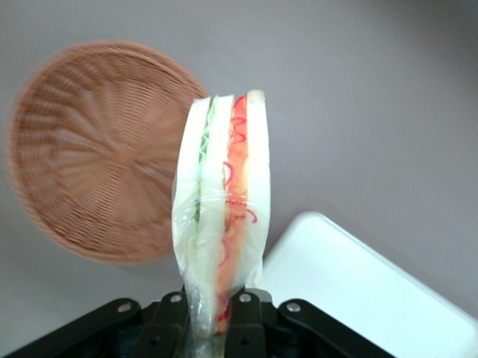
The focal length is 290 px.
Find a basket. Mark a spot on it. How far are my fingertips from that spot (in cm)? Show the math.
Where the fingertips would meet: pixel (219, 275), depth ≈ 16.3 cm
Basket: pixel (98, 118), depth ≈ 41.4 cm
Forward = object depth - fingertip depth = 41.4 - 16.3 = 25.1 cm
Right of the fingertips ≈ -19.2 cm
Down from the fingertips ≈ -14.4 cm
Total distance = √(forward² + right² + down²) = √(25.1² + (-19.2)² + (-14.4)²) = 34.7 cm
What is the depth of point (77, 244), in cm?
40.2
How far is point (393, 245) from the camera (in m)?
0.450
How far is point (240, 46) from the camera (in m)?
0.413
